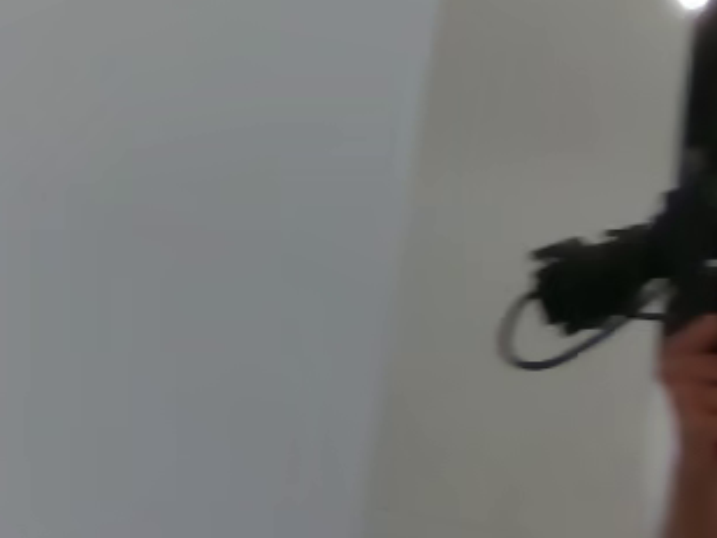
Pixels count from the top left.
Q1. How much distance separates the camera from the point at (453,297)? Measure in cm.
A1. 201.4 centimeters

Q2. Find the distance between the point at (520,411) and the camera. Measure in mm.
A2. 1945 millimeters

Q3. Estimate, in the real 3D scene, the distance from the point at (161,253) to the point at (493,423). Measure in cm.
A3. 112.2 centimeters

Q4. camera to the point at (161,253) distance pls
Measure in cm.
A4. 88.9 centimeters

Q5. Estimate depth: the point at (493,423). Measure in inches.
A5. 76.6 inches

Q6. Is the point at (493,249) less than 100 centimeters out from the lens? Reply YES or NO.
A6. NO

